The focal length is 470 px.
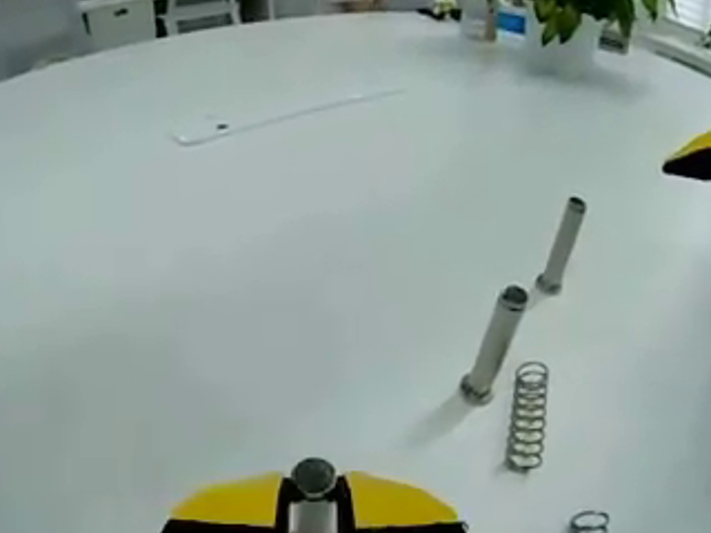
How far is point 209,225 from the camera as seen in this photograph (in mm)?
298

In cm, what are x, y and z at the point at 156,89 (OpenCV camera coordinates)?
(-26.1, -23.4, 55.0)

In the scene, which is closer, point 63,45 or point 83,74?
point 83,74

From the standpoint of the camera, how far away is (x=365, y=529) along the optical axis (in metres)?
0.083

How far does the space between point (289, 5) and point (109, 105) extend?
76.65 inches

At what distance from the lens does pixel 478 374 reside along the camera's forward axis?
193 millimetres

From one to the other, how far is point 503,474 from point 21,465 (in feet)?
0.659

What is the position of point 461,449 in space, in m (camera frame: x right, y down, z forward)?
(0.044, 0.075, 0.179)

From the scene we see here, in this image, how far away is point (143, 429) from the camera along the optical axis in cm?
17.4

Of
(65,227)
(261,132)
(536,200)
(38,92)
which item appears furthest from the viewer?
(38,92)

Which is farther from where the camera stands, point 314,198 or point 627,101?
point 627,101

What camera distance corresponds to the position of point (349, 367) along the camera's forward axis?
21.2 centimetres

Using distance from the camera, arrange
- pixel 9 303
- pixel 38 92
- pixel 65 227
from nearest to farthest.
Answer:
1. pixel 9 303
2. pixel 65 227
3. pixel 38 92

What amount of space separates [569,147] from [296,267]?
1.147 feet

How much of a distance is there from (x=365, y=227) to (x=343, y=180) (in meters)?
0.065

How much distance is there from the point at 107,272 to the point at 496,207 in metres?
0.272

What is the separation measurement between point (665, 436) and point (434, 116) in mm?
402

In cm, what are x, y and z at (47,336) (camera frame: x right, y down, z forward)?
(-16.1, 3.8, 20.7)

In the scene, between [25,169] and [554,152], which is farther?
[554,152]

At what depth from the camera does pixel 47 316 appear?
21.9 centimetres

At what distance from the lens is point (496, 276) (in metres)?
0.273

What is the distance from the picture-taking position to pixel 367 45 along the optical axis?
0.796 meters

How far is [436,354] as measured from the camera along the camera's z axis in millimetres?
222
